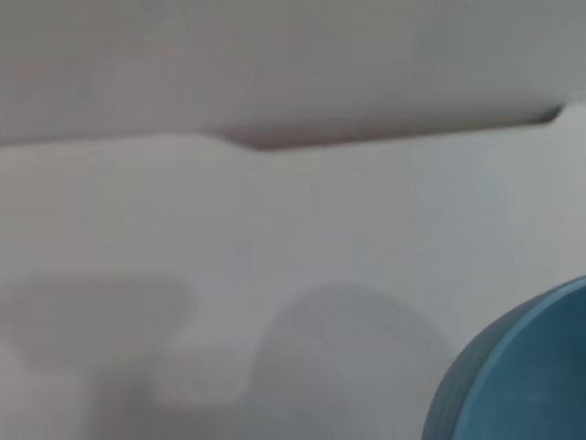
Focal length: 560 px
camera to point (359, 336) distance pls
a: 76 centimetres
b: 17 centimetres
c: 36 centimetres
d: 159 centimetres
c
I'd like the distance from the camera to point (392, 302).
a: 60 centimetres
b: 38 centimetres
b
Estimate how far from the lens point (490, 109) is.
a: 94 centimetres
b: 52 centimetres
b
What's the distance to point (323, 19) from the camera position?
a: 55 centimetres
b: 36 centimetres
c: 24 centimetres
b
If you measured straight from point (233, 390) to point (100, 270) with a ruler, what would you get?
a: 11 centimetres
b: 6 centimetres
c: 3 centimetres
a
